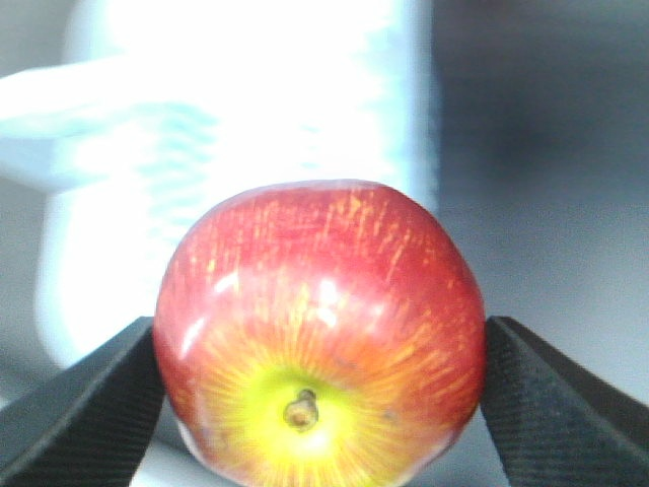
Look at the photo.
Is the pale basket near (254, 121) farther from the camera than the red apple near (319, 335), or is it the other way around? the pale basket
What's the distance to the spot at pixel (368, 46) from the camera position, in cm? 35.5 centimeters
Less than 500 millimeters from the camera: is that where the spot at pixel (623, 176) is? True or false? true
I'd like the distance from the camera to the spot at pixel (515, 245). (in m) 0.353 meters
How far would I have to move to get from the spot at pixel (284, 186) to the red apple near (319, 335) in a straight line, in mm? 43 millimeters
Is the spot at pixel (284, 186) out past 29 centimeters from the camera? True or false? false
